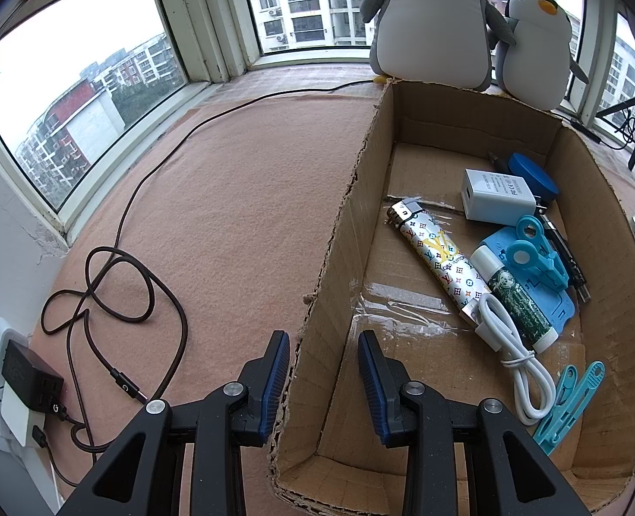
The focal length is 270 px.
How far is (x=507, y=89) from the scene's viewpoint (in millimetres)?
268

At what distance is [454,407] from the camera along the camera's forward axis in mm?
68

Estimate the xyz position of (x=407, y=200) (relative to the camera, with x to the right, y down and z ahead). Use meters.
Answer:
(0.059, -0.038, 0.165)

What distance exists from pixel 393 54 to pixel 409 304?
330 mm

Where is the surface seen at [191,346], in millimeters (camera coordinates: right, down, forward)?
(-77, 53, 143)

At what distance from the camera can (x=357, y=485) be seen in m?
0.070

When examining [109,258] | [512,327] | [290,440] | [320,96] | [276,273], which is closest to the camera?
[290,440]

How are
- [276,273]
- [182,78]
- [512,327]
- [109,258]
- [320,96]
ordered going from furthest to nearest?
[182,78]
[320,96]
[109,258]
[276,273]
[512,327]

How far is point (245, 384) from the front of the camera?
0.259ft

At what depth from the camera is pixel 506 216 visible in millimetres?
135

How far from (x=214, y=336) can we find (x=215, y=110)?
0.342m

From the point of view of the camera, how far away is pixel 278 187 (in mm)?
207

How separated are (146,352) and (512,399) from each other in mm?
221

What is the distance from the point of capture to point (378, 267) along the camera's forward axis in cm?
15.2

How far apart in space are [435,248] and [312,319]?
0.313 feet

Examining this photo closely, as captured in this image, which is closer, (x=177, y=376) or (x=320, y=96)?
(x=177, y=376)

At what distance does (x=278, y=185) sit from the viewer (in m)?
0.208

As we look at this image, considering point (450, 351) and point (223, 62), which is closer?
point (450, 351)

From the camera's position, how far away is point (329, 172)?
20.8cm

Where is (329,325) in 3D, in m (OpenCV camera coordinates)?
(0.004, 0.025, 0.097)

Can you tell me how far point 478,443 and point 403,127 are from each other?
229mm

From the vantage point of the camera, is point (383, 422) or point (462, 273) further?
point (462, 273)

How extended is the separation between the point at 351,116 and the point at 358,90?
0.091 meters
